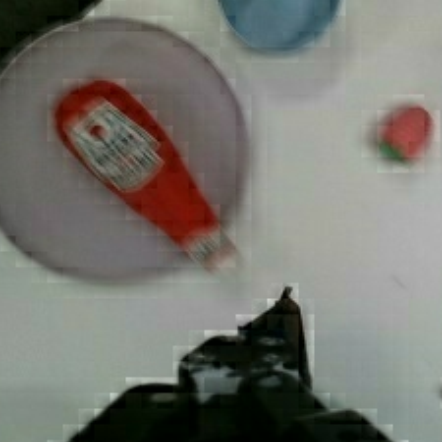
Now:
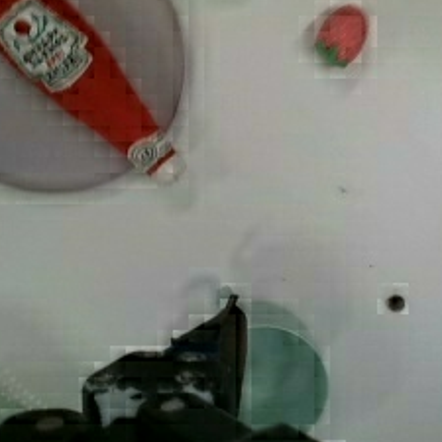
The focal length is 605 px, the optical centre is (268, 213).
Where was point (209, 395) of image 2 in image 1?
on the gripper
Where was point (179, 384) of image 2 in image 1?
on the gripper
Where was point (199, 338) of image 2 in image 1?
on the gripper
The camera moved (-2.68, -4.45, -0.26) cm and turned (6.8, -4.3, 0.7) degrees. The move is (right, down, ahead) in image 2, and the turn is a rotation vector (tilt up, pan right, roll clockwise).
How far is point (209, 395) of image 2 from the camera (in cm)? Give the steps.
Match in image 1: it moves with the camera, so can't triangulate
Estimated depth ~ 10.9 cm
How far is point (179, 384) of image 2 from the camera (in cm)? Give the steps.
Match in image 1: it moves with the camera, so can't triangulate
Estimated depth ~ 11.1 cm
